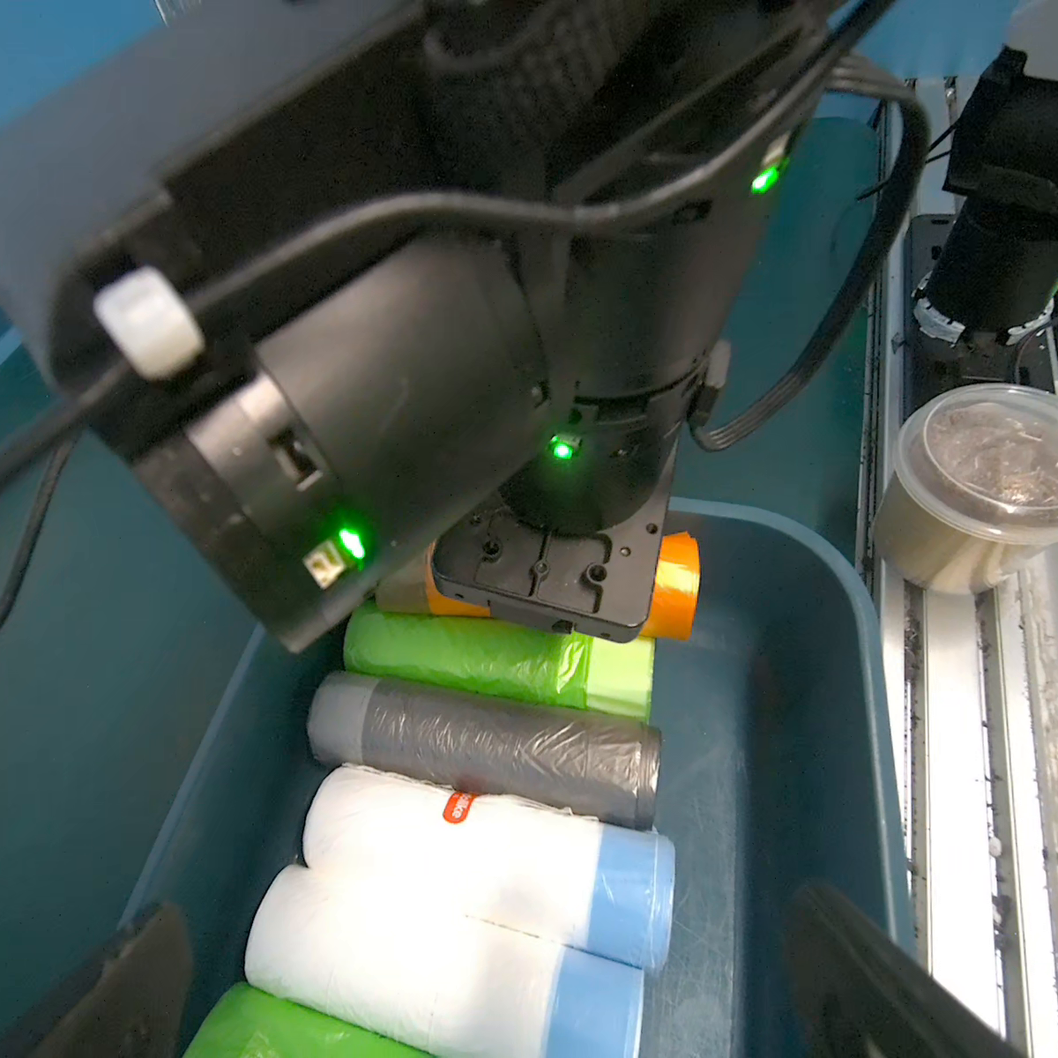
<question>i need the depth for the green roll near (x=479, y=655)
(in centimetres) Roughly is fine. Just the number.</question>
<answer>26</answer>
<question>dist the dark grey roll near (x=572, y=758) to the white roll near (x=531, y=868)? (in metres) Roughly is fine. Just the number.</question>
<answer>0.04</answer>
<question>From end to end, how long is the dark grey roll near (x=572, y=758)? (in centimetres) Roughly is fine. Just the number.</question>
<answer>15</answer>
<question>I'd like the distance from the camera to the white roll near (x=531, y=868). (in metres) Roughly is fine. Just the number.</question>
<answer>0.22</answer>
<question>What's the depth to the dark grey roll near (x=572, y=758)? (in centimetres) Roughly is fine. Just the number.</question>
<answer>24</answer>
